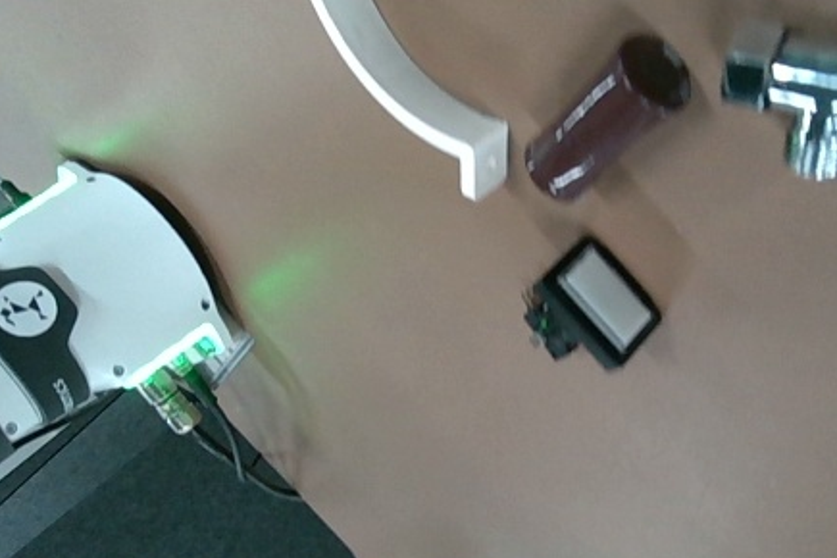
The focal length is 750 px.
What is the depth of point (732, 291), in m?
0.292
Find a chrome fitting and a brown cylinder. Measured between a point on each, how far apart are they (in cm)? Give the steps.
Chrome fitting: at (830, 87), depth ≈ 20.6 cm
Brown cylinder: at (607, 116), depth ≈ 24.4 cm
Offset across the image ≈ 5.7 cm
Depth offset = 24.4 - 20.6 = 3.8 cm
Straight-line distance = √(offset across the image² + depth offset²) = √(5.7² + 3.8²) = 6.9 cm
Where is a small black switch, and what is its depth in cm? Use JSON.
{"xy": [593, 308], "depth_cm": 30.7}
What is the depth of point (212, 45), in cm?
39.3
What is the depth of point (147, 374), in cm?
54.9
